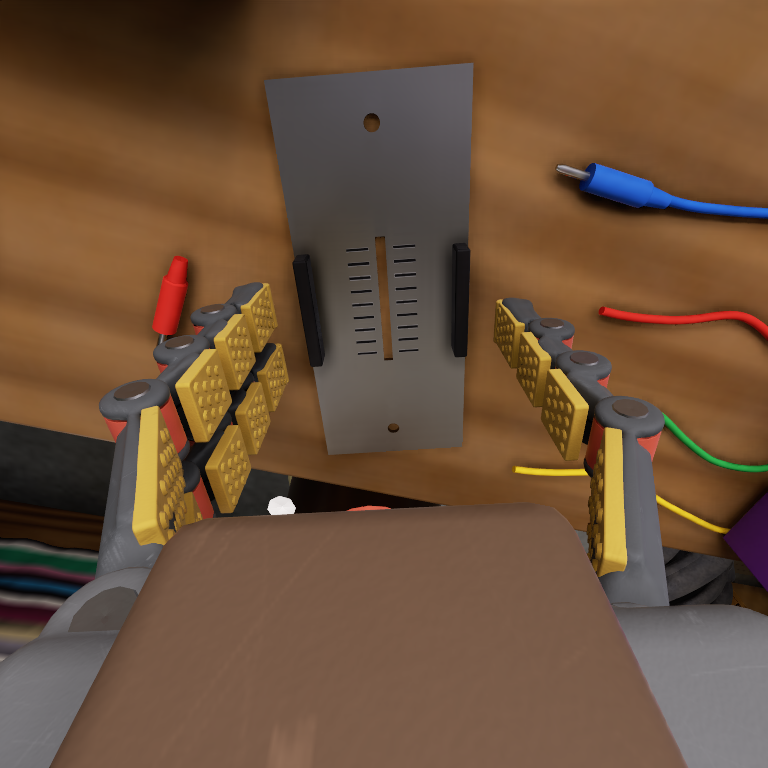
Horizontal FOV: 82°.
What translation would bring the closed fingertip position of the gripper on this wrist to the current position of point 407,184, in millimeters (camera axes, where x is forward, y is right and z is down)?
(10, 8, -65)

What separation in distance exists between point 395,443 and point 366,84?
0.167 metres

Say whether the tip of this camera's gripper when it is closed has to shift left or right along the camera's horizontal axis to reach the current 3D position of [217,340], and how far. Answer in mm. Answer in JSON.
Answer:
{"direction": "left", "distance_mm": 50}

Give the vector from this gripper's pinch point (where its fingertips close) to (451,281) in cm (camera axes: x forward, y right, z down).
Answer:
(3.0, 2.9, -3.1)

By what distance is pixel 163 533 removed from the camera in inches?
2.75

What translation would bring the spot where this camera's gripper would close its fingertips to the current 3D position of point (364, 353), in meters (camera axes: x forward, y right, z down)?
(0.048, -0.011, 0.001)

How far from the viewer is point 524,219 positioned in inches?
7.39

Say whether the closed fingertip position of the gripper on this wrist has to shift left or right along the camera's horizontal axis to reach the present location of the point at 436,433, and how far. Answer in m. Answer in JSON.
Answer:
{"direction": "right", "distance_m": 0.028}

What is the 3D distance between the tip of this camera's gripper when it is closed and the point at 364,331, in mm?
45

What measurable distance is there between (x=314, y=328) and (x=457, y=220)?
3.03 inches

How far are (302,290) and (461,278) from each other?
6.8cm

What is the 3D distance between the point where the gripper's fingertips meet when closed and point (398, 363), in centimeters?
5.2

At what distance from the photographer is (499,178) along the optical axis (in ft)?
0.589

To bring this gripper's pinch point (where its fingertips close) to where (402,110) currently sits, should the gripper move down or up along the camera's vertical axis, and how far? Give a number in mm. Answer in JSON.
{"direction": "up", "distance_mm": 87}

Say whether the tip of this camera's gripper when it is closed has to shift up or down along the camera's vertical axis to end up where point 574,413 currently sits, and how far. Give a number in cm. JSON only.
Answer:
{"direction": "down", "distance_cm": 2.3}

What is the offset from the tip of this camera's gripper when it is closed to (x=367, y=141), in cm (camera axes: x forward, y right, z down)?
(0.2, -0.7, -7.8)

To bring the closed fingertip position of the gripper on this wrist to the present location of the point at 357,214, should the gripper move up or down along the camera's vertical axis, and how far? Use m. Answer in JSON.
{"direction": "up", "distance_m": 0.055}

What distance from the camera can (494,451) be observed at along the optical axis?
0.253 m

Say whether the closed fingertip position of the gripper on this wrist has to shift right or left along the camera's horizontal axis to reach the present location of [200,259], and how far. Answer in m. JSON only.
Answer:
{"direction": "left", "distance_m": 0.083}

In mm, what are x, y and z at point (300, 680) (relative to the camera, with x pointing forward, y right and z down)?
(23, -4, 16)
